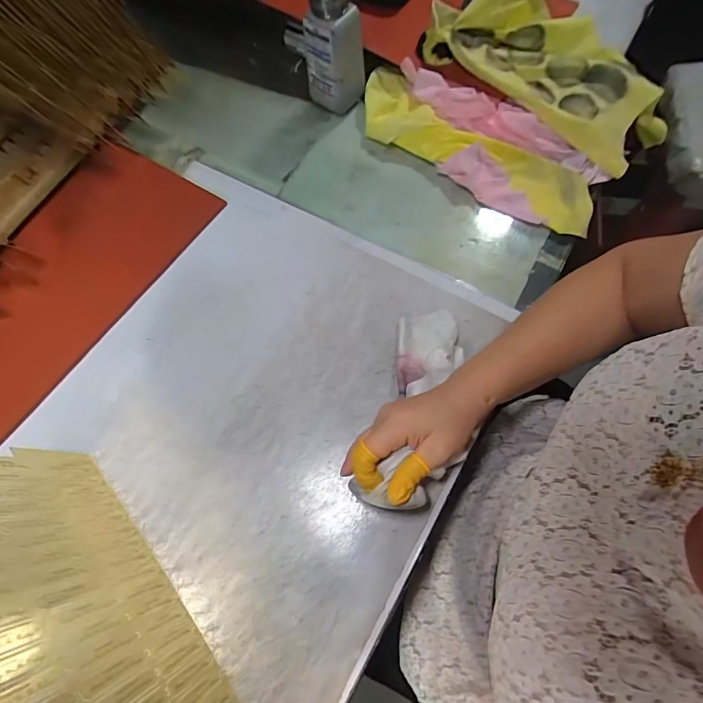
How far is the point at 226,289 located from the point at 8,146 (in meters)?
0.316

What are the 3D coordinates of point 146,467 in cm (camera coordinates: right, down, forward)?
(-18.7, 10.5, 40.4)

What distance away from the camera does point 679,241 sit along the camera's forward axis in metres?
0.354

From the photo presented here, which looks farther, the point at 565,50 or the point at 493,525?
the point at 565,50

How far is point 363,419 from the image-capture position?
0.410 m

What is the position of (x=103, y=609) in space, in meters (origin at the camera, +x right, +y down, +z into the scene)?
(-0.161, 0.167, 0.288)

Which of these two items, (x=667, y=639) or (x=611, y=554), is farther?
(x=611, y=554)

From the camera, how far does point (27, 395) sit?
1.612ft

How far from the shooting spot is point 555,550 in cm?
23.4

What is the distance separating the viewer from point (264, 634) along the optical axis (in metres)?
0.350

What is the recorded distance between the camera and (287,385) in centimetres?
42.8

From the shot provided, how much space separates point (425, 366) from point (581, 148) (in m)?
0.319

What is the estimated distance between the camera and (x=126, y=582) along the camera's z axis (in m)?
0.325

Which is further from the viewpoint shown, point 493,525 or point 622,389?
point 493,525

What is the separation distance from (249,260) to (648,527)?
0.413 metres

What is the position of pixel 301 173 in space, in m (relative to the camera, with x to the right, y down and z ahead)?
(-0.060, -0.212, 0.528)

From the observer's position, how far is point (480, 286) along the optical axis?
46.2 cm

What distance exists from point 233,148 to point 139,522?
45.8 cm

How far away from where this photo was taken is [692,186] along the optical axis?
2.684 ft

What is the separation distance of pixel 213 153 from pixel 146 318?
0.789ft

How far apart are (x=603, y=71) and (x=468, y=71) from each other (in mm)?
151

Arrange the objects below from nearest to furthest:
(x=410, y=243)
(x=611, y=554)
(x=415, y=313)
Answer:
(x=611, y=554)
(x=415, y=313)
(x=410, y=243)

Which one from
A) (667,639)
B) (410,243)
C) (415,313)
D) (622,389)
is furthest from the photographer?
(410,243)
